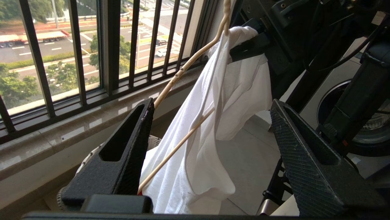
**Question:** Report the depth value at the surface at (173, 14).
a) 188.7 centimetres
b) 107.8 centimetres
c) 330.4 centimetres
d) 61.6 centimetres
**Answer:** b

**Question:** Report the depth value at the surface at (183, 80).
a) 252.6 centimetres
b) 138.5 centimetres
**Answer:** b

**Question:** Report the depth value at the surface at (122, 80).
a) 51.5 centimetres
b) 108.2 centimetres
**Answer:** b

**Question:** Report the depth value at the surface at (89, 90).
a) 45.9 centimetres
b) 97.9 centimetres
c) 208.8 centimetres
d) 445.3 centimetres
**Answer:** b

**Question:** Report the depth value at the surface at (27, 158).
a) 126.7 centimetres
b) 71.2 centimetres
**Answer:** b

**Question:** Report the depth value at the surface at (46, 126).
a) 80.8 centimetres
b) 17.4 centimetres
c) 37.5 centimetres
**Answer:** a

